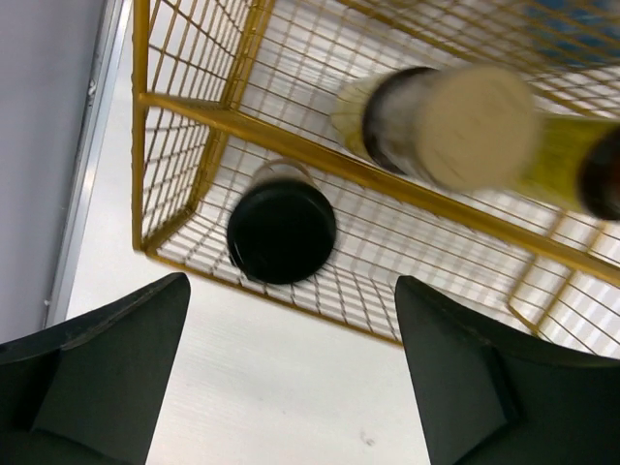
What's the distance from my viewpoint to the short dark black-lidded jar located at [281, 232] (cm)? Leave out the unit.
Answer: 13
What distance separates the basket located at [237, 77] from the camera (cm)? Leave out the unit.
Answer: 23
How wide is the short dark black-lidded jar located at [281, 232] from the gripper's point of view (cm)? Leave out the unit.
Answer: 4
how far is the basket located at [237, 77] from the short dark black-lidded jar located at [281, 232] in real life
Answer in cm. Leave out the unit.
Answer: 14
